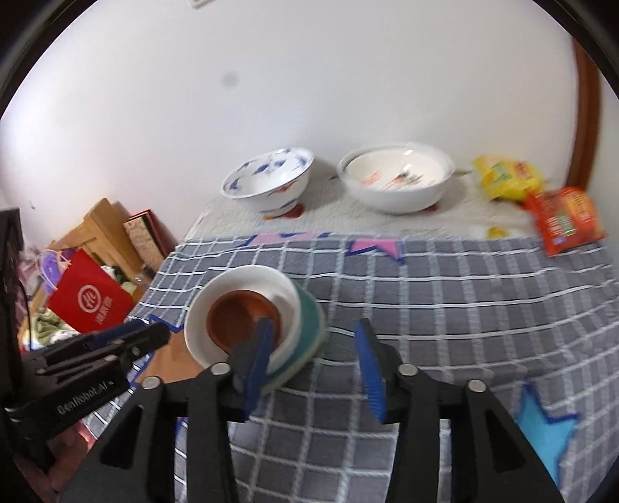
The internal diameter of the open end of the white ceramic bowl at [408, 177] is 18.7 cm.
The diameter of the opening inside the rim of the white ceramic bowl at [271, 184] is 16.8 cm.
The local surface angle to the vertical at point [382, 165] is 36°.
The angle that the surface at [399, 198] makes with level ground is 75°.
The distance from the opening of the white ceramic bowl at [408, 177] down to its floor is 5.5 cm.
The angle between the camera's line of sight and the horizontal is 43°.
